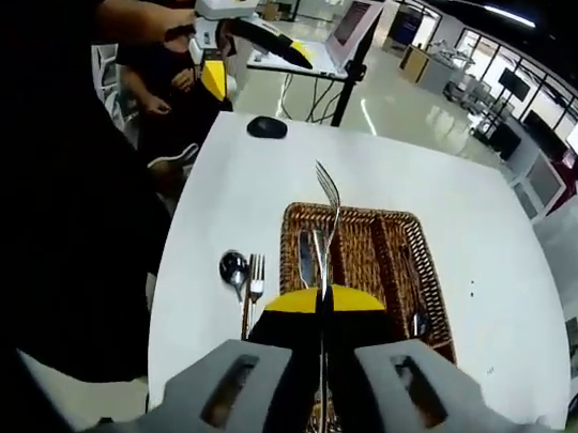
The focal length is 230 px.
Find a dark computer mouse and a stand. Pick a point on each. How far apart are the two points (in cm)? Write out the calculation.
Dark computer mouse: pixel (267, 127), depth ≈ 51.7 cm
Stand: pixel (348, 89), depth ≈ 73.9 cm
Difference across the image ≈ 30.1 cm
Depth difference = 73.9 − 51.7 = 22.2 cm
Distance = √(difference across the image² + depth difference²) = √(30.1² + 22.2²) = 37.4 cm
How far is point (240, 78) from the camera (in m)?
2.26
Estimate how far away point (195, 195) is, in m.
0.37
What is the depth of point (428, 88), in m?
4.33
